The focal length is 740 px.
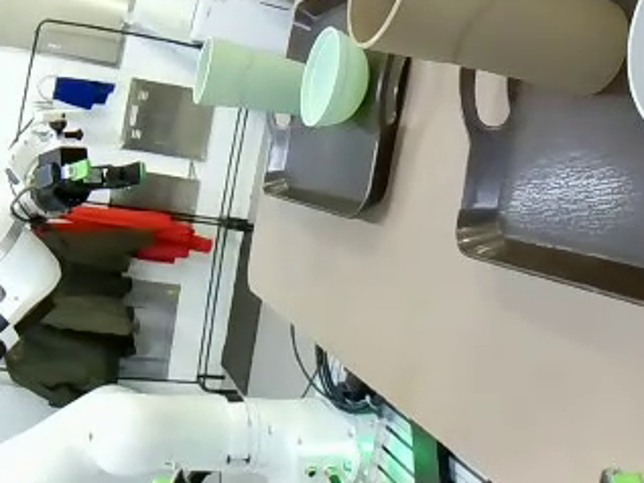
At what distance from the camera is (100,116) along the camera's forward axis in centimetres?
416.8

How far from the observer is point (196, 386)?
15.514ft

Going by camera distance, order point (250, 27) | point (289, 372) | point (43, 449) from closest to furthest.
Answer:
point (43, 449), point (289, 372), point (250, 27)

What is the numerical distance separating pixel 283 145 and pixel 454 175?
19.68 inches

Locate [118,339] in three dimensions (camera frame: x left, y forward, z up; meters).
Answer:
(1.233, 4.329, -0.584)

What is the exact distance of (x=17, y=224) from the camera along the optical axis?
109.7 cm

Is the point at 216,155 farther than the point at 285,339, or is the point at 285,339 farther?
the point at 216,155

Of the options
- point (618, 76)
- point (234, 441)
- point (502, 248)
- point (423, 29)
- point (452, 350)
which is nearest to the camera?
point (423, 29)

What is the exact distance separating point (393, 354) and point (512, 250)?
8.54 inches

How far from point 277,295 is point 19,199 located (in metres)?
0.43

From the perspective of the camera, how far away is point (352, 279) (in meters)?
0.80

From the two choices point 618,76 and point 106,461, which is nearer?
point 618,76

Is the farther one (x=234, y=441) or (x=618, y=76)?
(x=234, y=441)

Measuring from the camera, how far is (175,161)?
4.37 meters

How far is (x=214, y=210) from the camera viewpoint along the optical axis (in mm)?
4485

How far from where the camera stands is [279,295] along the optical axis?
1.03 metres

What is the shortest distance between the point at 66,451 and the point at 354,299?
440 millimetres

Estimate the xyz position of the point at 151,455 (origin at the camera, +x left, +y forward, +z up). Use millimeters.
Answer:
(225, 918, -276)

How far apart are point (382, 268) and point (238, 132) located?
150.07 inches

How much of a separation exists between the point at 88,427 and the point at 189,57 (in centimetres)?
363.1

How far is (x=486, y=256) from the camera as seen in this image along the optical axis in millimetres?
516

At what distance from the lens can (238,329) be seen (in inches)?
182.67

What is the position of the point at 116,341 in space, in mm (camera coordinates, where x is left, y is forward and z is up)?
(1244, 4320, -595)
